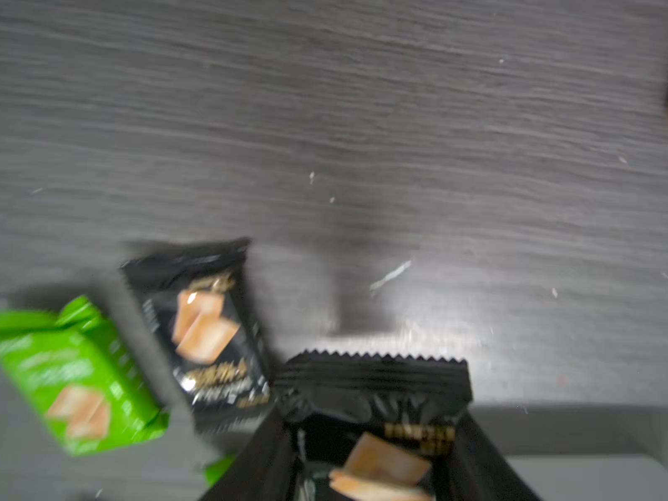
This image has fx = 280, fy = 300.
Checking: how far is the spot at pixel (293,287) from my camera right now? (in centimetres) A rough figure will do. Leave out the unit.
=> 14
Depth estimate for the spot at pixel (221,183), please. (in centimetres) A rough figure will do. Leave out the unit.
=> 12
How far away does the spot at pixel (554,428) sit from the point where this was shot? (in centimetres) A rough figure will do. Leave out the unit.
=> 15
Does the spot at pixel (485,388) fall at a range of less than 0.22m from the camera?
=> yep
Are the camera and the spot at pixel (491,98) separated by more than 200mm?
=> nope
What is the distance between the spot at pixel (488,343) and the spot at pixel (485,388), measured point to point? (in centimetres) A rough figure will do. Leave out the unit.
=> 3
